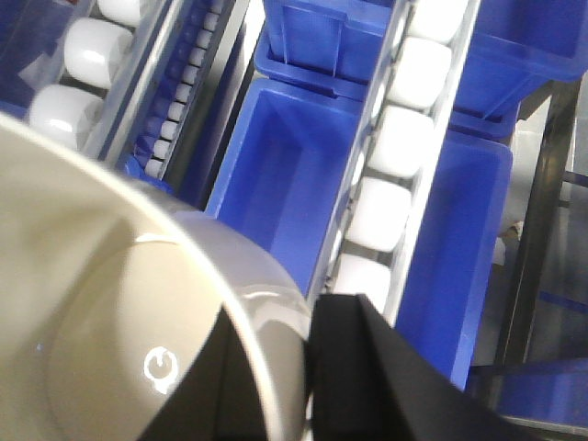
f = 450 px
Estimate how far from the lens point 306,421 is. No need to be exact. about 10 centimeters
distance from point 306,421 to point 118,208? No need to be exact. about 10 centimeters
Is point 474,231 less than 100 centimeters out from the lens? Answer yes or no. yes
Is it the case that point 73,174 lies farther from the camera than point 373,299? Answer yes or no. no
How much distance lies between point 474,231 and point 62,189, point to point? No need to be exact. about 53 centimeters
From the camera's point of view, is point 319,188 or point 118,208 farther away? point 319,188
